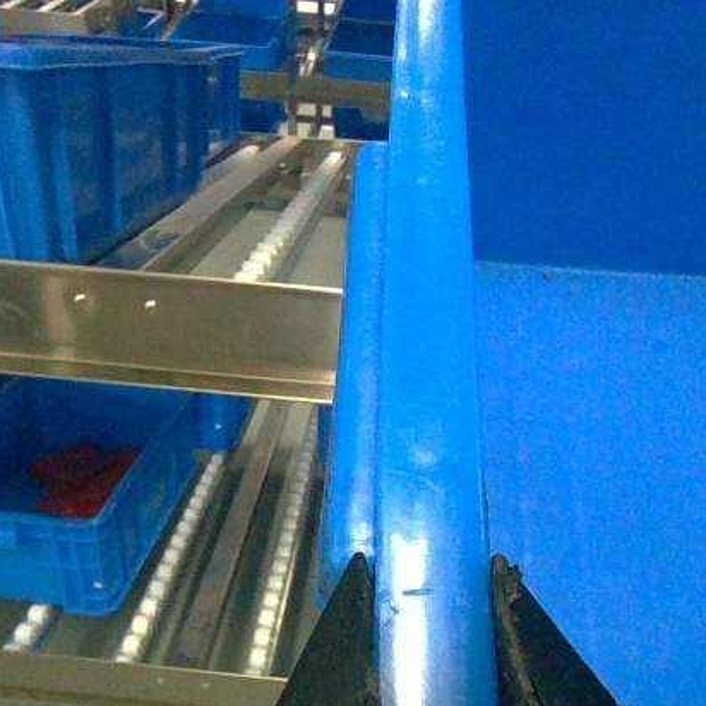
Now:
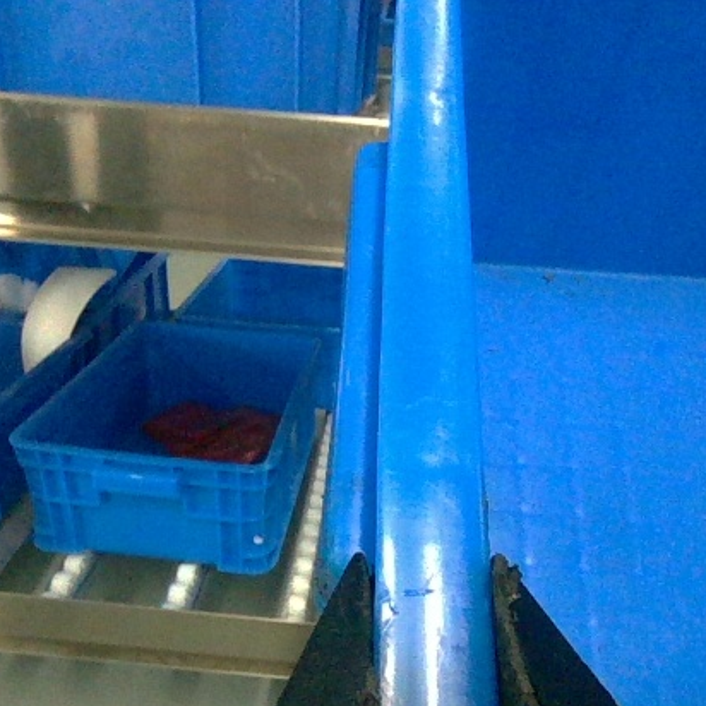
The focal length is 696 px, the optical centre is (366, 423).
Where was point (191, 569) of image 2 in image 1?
[41, 610]
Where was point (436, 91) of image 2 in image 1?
moved
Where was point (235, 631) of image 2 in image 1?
[69, 670]
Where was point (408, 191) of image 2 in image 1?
moved
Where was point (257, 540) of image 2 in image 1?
[97, 585]
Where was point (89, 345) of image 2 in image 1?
out of view
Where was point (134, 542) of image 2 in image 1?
out of view
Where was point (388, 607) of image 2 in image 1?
moved
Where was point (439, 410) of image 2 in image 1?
moved
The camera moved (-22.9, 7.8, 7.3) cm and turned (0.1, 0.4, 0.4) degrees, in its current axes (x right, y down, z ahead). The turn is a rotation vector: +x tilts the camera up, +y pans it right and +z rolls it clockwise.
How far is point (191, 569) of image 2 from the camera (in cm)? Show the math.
Same point in image 1: (41, 610)
Lens distortion: small
With the camera's turn undone = (41, 610) rotated by (-0.1, -0.4, -0.4) degrees = (36, 614)
Shift in x = 36 - 191 = -155 px
Pixels from centre = 36 - 366 = -330 px
Depth = (focal length · move right - pixels from centre · move ahead) / shift = (696 · (-22.9) - (-330) · 7.3) / (-155) = (-15938.4 - (-2409)) / (-155) = -13529.4 / (-155) = 87.3 cm
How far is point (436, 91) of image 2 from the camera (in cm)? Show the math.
Same point in image 1: it moved, so can't triangulate
Depth ≈ 14.4 cm
